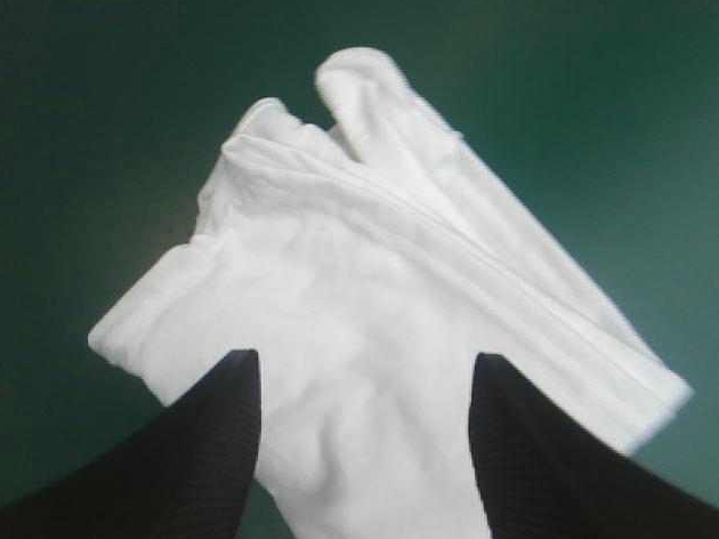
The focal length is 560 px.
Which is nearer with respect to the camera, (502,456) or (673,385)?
(502,456)

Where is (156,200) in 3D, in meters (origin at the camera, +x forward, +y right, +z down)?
(0.321, -0.116, -0.040)

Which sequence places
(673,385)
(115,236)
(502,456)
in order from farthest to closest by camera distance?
(115,236) > (673,385) > (502,456)

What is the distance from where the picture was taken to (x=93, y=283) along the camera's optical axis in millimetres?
317

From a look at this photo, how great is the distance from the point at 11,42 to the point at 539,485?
40.7 centimetres

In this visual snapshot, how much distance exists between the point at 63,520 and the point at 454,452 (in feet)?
0.761

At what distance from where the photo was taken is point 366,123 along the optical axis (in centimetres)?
30.7

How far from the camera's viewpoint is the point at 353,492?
0.912 feet

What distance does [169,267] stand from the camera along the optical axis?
305 mm

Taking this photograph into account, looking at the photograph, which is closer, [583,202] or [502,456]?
[502,456]

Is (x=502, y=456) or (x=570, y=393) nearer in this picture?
(x=502, y=456)

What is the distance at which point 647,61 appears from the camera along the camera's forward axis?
11.79 inches

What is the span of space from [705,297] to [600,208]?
64 mm

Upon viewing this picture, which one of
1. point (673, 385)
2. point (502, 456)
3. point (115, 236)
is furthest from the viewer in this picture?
point (115, 236)

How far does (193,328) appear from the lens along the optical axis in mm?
299

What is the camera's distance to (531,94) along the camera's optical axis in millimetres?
304

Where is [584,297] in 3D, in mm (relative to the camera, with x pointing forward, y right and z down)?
(275, 109, 13)

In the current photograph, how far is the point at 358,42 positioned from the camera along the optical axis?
32.3 cm

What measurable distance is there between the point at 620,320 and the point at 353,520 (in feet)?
0.520

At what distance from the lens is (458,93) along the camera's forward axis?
310 millimetres

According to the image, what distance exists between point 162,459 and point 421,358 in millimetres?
212

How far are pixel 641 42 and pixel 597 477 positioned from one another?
0.297 metres

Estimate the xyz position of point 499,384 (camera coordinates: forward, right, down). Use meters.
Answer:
(0.103, 0.025, 0.021)
